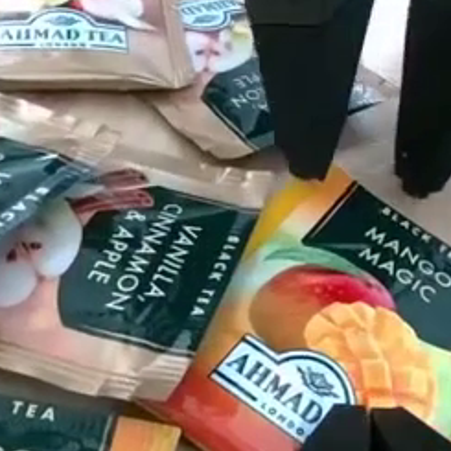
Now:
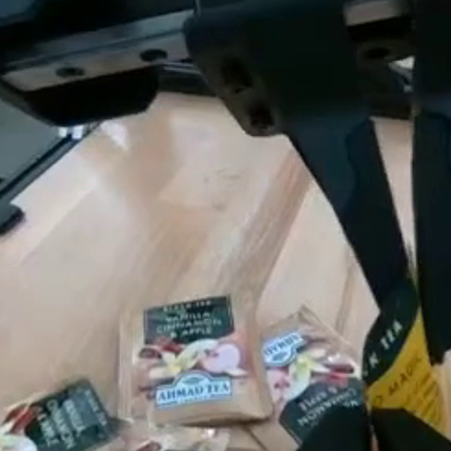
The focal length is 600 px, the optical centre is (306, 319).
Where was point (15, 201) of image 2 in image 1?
out of view
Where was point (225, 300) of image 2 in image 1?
out of view
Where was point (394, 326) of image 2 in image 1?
moved
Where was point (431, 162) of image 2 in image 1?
moved
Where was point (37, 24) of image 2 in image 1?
moved
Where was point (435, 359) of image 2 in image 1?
moved
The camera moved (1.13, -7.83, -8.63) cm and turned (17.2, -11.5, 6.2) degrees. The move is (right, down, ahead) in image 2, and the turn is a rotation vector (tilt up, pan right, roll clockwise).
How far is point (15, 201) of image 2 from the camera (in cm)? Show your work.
In image 1: out of view, so can't triangulate
Depth: about 38.1 cm
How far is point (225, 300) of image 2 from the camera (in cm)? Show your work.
In image 1: out of view, so can't triangulate
Depth: about 30.0 cm
